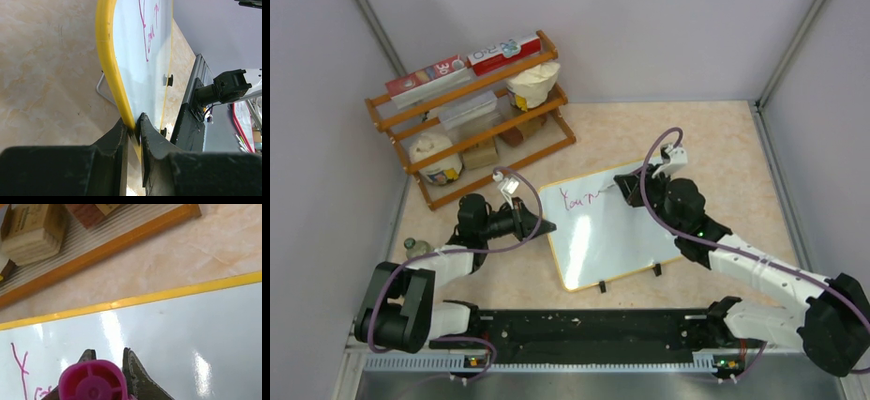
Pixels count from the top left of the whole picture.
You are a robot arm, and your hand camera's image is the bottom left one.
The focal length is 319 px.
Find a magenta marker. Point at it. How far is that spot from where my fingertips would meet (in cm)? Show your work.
Where the fingertips would meet: pixel (112, 356), depth ≈ 14.9 cm
Magenta marker: pixel (95, 394), depth ≈ 7.6 cm
Forward = object depth − fingertip depth = 7.6 − 14.9 = -7.3 cm
Right of the fingertips ≈ -0.2 cm
Down from the fingertips ≈ -0.1 cm
Distance = √(forward² + right² + down²) = √((-7.3)² + (-0.2)² + (-0.1)²) = 7.3 cm
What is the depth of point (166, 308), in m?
0.193
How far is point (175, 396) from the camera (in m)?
0.197
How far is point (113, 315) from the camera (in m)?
0.211
